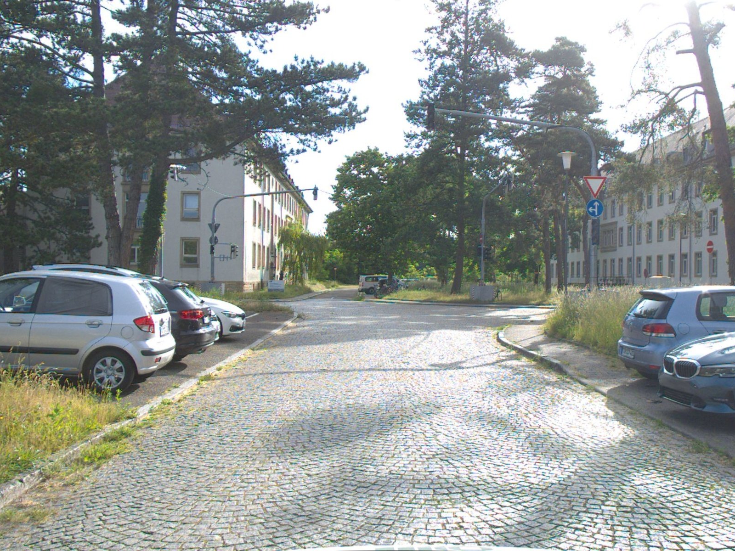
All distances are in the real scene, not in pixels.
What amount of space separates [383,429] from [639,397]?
4464mm

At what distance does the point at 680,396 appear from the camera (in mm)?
8593

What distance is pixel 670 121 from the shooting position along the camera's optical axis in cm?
2707

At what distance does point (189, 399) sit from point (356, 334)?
11.0 m

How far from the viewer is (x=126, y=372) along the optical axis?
9.66 metres

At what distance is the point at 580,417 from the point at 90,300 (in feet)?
20.8

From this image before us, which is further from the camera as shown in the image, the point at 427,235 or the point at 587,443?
the point at 427,235

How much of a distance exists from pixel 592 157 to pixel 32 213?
123 feet

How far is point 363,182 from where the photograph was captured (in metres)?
67.4

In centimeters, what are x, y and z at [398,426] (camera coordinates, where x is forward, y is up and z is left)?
(778, -151, -33)

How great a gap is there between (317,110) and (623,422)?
73.1 feet

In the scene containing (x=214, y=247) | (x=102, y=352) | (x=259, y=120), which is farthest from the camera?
(x=214, y=247)

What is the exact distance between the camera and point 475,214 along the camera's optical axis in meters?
50.2

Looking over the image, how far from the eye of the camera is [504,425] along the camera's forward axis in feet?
26.3

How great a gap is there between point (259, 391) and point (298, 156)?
1782 cm

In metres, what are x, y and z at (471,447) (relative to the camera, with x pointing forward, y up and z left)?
(6.86, -1.52, -0.97)

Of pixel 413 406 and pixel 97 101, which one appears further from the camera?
pixel 97 101

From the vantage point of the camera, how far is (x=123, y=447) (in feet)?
23.7

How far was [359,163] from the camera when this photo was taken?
6852 centimetres

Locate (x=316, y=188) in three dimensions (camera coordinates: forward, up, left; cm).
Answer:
(4926, 548, 334)

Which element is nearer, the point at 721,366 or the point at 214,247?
the point at 721,366

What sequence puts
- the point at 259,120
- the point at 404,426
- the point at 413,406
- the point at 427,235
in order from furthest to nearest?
1. the point at 427,235
2. the point at 259,120
3. the point at 413,406
4. the point at 404,426

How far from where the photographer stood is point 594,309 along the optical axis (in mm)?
18665
